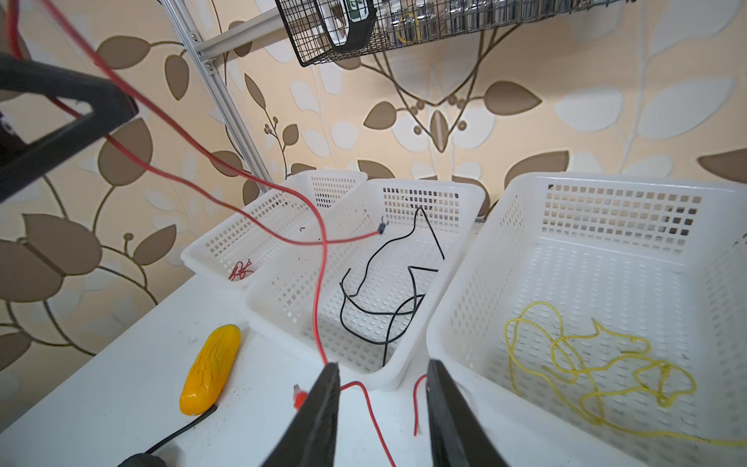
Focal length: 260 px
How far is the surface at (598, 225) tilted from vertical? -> 15 deg
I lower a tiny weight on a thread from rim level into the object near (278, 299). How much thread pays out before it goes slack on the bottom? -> 9.9 centimetres
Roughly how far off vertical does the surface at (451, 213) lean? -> 14 deg
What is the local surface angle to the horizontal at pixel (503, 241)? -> 76 deg
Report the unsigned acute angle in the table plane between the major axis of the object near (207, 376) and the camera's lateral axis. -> 88 deg
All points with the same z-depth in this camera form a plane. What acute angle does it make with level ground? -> 56 deg
